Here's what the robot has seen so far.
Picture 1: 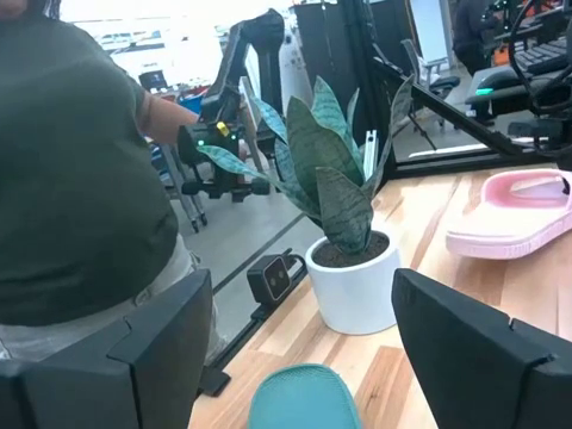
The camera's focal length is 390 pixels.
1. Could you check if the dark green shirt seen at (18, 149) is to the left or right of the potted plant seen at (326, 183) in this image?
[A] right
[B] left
[B] left
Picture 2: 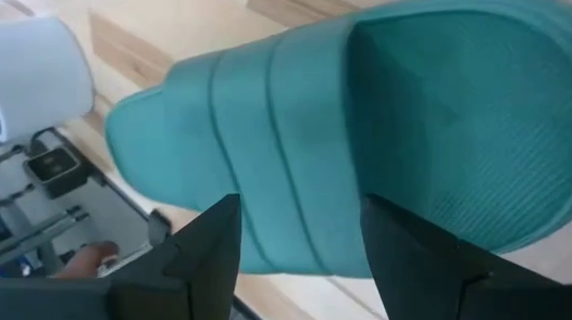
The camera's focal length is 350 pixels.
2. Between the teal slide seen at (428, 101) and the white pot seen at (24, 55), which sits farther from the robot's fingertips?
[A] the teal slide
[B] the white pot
[B] the white pot
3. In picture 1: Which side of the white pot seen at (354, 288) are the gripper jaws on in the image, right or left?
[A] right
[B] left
[B] left
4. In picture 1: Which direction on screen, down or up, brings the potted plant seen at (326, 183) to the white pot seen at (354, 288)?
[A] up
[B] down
[B] down
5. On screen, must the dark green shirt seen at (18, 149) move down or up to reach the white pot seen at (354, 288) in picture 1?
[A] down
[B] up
[A] down
